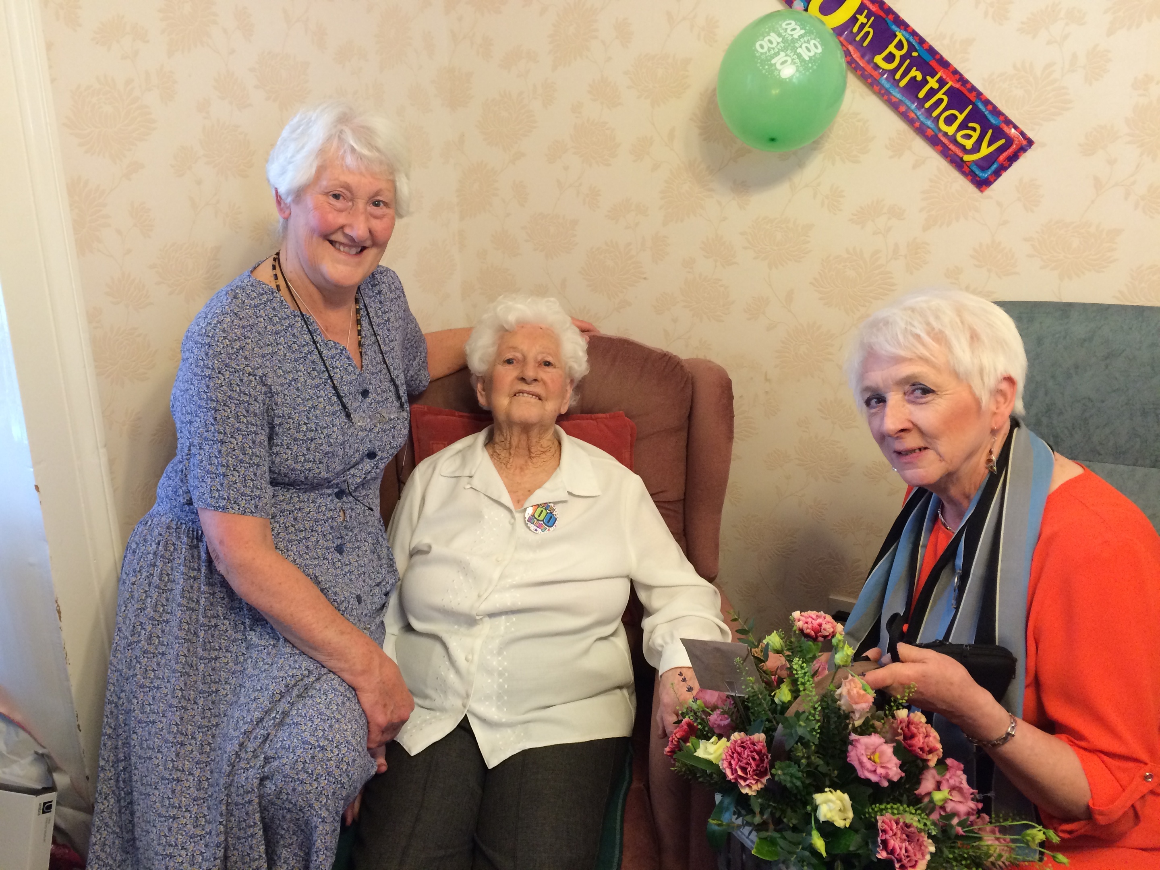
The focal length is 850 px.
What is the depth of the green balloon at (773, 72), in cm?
184.2
